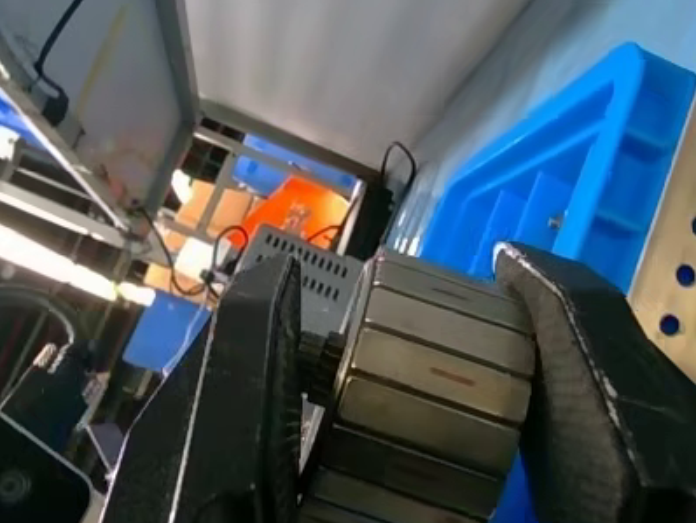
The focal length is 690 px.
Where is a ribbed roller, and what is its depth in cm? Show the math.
Position in the image: (417, 445)
Opposite edges: (334, 382), (517, 434)
Size in the image = sqrt((517 - 334)^2 + (434 - 382)^2) = 190 px
Physical size ≈ 2.2 cm
Distance = focal length * physical size / size in the image = 690 * 2.2 / 190 = 8.0 cm
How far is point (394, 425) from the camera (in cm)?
8.2
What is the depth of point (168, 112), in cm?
122.8
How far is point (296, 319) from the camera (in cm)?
9.4
